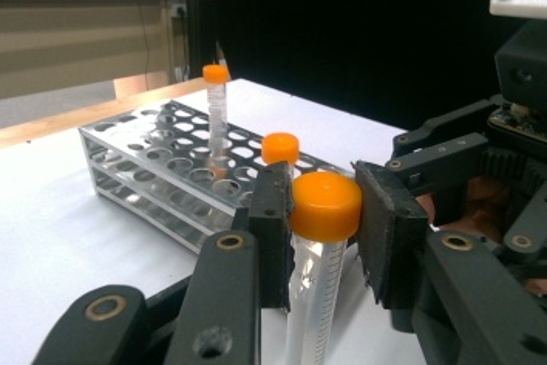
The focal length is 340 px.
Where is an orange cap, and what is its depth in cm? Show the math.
Pixel: (278, 143)
Opposite edges: (261, 149), (298, 149)
Size in pixels = 298 - 261 = 37 px
Physical size ≈ 2.0 cm
Distance = focal length * physical size / size in pixels = 340 * 2.0 / 37 = 18.4 cm
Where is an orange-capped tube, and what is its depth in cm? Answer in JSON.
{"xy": [325, 218], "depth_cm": 9.1}
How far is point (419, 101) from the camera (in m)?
1.06
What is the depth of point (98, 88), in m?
2.24
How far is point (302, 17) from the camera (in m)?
1.19
